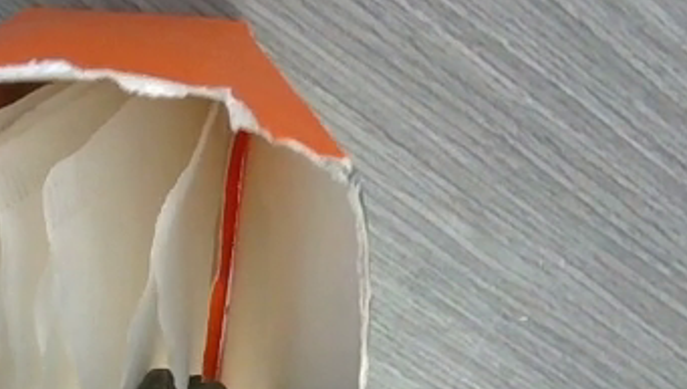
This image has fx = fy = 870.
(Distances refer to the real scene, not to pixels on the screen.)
(1) Pixel (599, 323) to pixel (553, 156), how far? Answer in a sentence.
Solution: That's roughly 5.5 centimetres.
(2) distance from pixel (325, 15) to pixel (436, 309)? Tell me briefly.
Solution: Close to 8.9 centimetres.
(3) Estimate the distance from the camera to pixel (514, 387). Answer in a sentence.
Solution: The camera is 26.9 centimetres from pixel (514, 387).
(4) How distant is pixel (319, 299) from pixel (414, 273)? Tell me briefly.
Solution: Looks like 13.7 centimetres.
(5) Along the viewing direction, how far away is pixel (436, 309)? Tell me briefly.
Solution: 25.5 centimetres or so.
(6) From this vantage point, how far off is pixel (553, 156)? Tell me briefly.
Solution: 25.1 centimetres.
